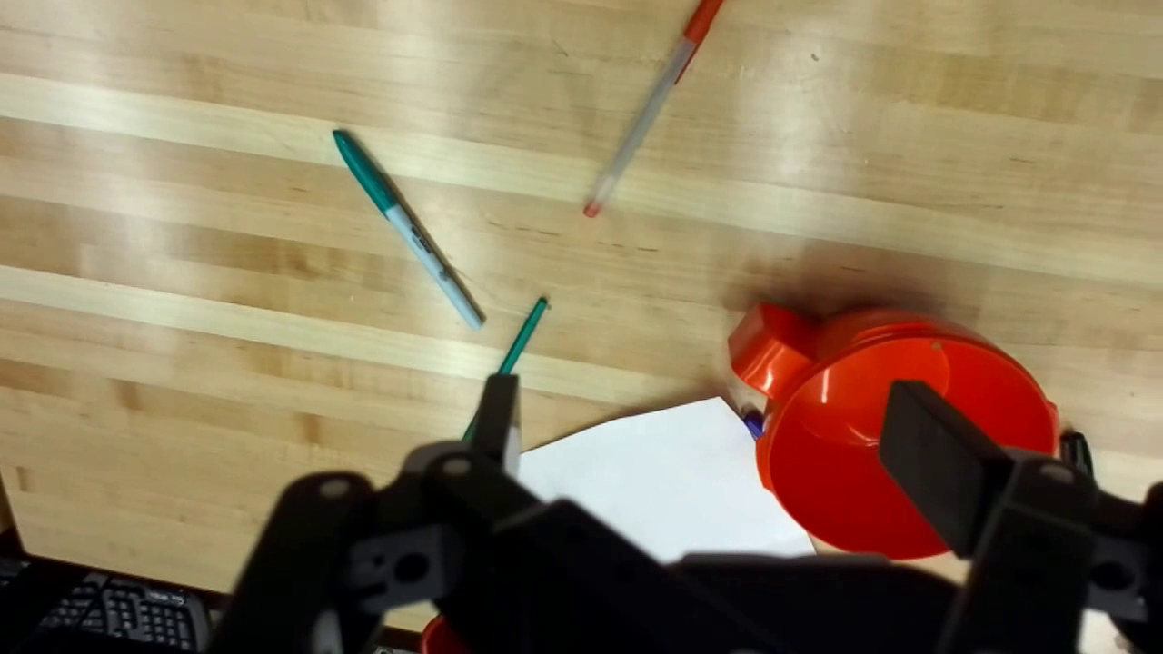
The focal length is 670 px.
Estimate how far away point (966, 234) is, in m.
0.37
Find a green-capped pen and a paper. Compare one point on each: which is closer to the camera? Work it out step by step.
Green-capped pen: pixel (361, 166), depth ≈ 39.4 cm
Paper: pixel (656, 469), depth ≈ 45.9 cm
Comparison: 39.4 < 45.9
Closer: green-capped pen
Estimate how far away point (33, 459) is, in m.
0.54
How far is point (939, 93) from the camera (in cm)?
34.6
